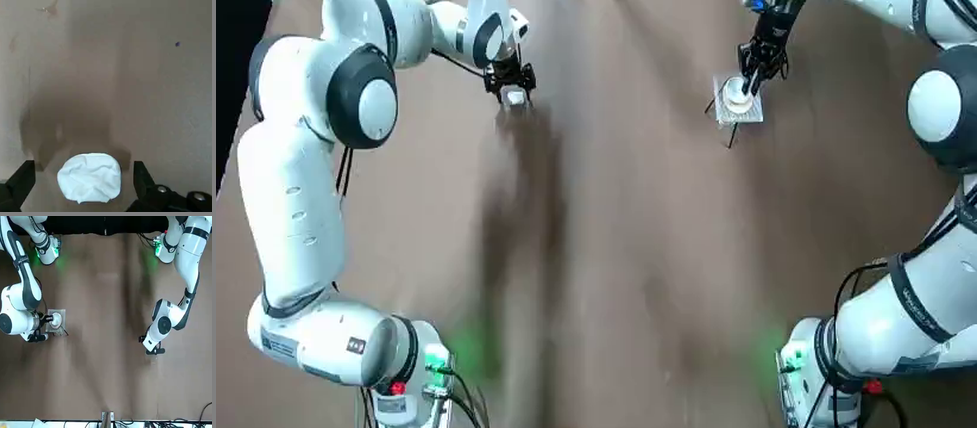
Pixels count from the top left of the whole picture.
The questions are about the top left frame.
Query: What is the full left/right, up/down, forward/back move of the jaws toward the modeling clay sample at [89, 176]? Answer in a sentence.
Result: The TCP reaches the modeling clay sample at [89, 176] after a tool-frame translation of 0.005 m right, 0.000 m down and 0.022 m back.
